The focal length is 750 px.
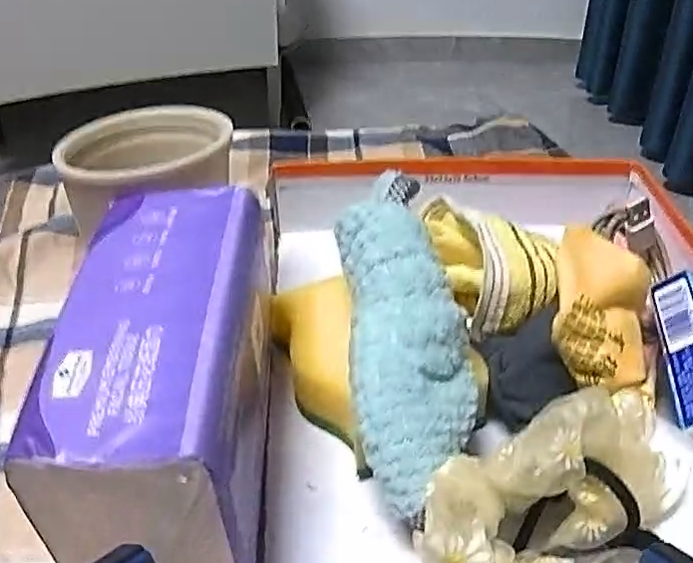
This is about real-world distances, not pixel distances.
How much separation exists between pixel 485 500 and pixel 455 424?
0.135 ft

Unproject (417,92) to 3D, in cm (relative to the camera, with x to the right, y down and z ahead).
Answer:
(15.5, -43.3, 164.6)

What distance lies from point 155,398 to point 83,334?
0.142ft

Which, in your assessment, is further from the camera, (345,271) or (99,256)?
(345,271)

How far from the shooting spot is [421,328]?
27.9 cm

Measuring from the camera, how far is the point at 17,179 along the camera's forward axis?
51.3cm

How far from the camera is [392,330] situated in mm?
281

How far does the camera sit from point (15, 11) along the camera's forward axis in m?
1.107

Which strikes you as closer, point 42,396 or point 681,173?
point 42,396

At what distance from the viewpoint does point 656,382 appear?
309 millimetres

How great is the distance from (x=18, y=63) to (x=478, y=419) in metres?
1.156

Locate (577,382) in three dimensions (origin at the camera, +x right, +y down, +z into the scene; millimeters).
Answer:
(89, 38, 273)

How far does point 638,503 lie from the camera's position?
0.753 ft

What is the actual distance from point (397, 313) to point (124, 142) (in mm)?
187

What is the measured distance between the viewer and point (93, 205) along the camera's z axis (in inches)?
12.72

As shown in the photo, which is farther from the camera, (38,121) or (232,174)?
(38,121)

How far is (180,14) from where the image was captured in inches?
46.32

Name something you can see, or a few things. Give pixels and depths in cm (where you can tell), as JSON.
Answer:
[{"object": "pale floral scrunchie", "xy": [531, 500], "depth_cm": 22.8}, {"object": "beige cup", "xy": [143, 166]}, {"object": "dark cloth", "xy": [526, 371], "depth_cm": 30.1}, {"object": "purple tissue pack", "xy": [153, 391], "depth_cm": 21.5}]
